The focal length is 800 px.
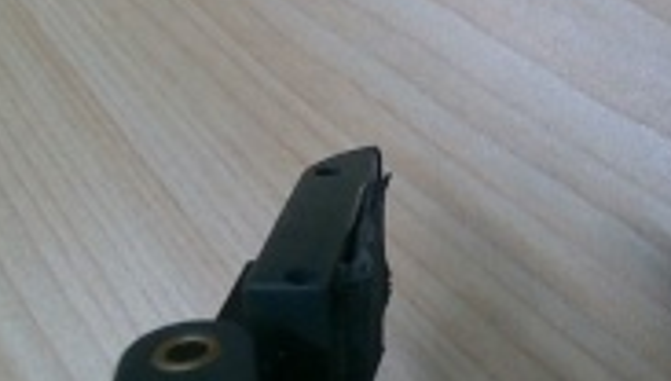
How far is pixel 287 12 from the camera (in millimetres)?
152

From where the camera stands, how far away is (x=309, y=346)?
0.071 meters

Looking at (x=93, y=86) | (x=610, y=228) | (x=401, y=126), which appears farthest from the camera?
(x=93, y=86)

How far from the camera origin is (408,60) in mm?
138

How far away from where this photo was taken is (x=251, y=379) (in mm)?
65

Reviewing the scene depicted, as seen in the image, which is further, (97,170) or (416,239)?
(97,170)

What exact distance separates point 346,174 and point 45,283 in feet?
0.239

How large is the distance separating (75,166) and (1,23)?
0.146 ft

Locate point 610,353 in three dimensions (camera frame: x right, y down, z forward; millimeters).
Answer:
(38, 22, 106)

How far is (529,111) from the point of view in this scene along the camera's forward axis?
0.125 metres

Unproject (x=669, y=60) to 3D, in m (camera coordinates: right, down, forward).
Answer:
(0.053, -0.021, 0.121)

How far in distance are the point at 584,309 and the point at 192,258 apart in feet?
0.209

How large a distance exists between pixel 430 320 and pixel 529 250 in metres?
0.018

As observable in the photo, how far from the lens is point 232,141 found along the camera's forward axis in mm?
143

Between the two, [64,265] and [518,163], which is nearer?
[518,163]

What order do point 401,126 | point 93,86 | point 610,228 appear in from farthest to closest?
point 93,86 → point 401,126 → point 610,228

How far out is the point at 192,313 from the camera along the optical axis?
0.131m

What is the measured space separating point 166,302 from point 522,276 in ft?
0.187

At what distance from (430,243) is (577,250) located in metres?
0.022

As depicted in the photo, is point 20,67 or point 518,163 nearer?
point 518,163

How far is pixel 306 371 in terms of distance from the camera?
7.2cm

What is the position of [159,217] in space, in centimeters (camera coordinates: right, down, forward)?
(-2.9, 0.4, 14.1)

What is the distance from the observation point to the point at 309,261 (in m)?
0.074
